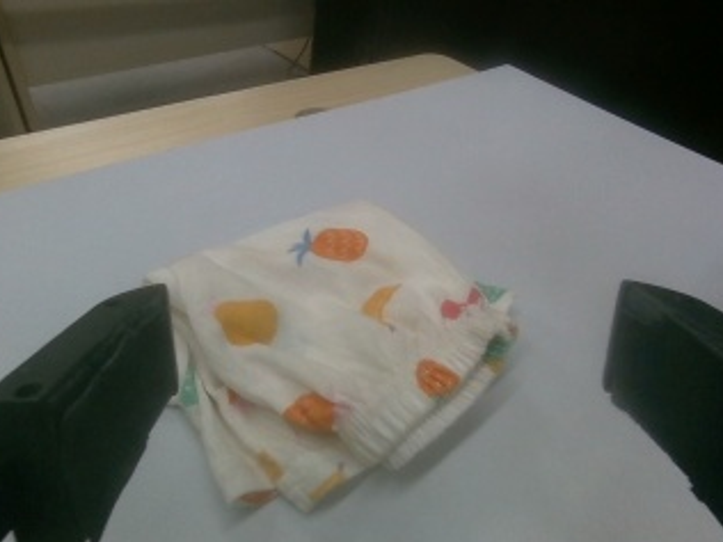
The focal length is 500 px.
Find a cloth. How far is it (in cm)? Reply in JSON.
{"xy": [344, 344], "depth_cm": 22.1}
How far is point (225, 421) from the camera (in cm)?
20.0
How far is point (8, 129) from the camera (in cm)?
125.6
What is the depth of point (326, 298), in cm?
24.5
